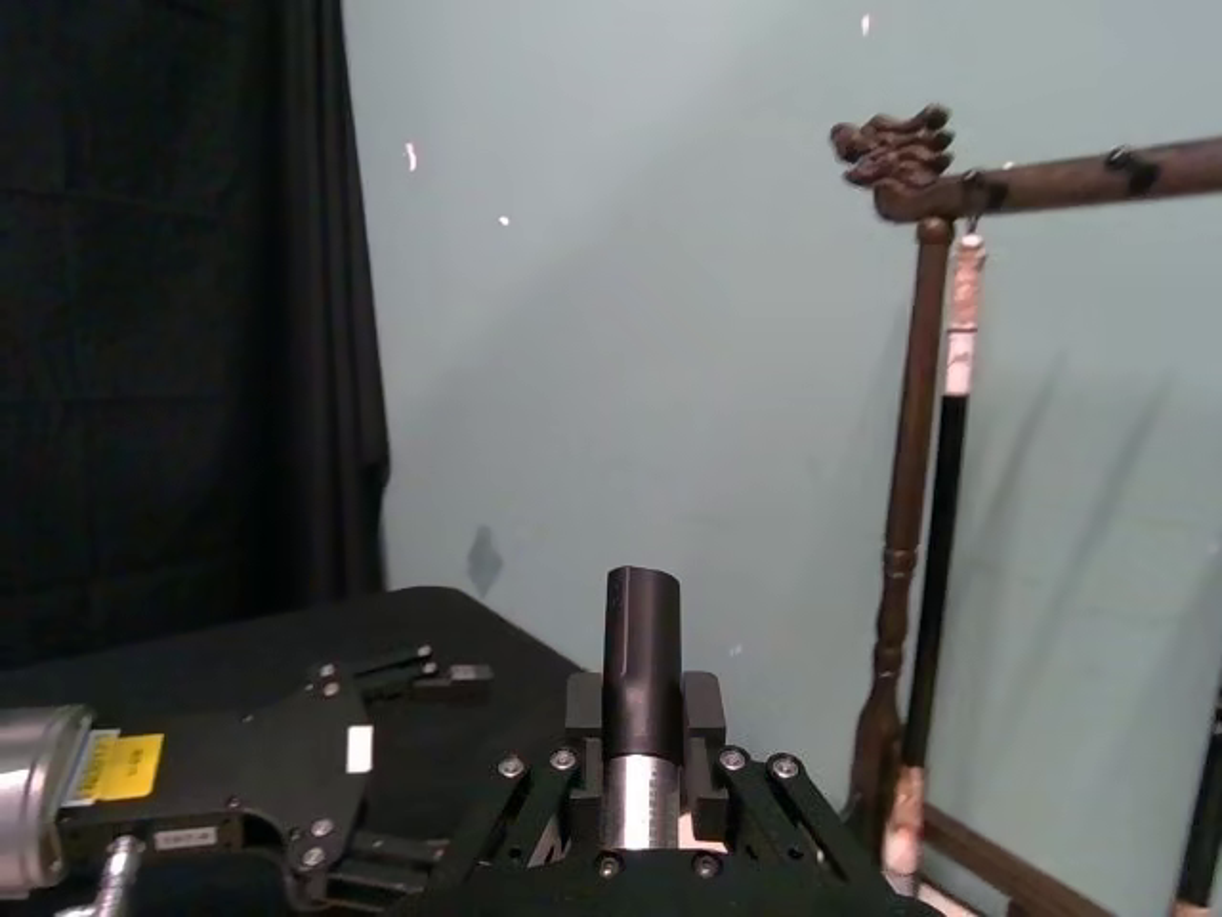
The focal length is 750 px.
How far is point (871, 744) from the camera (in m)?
0.31
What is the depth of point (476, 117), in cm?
68.1
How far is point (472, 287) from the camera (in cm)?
71.9
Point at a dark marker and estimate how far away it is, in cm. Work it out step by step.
Location: (644, 715)
Edge pixels: (602, 708), (682, 709)
Size in pixels = sqrt((682 - 602)^2 + (709 - 708)^2) = 80 px
Real size ≈ 1.7 cm
Distance = focal length * real size / size in pixels = 750 * 1.7 / 80 = 15.9 cm
